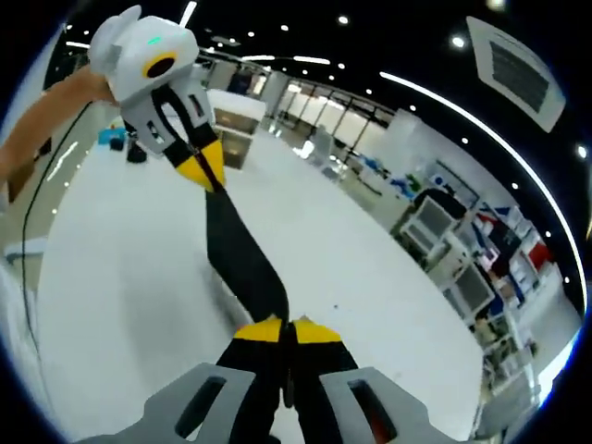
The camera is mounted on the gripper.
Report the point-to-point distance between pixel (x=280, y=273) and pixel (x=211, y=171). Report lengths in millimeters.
276 millimetres
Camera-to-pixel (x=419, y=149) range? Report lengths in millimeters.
3682 millimetres
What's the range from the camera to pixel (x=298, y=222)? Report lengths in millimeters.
579 millimetres
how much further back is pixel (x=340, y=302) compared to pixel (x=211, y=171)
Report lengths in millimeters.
230 millimetres
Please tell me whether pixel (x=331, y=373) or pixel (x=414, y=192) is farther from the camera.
pixel (x=414, y=192)
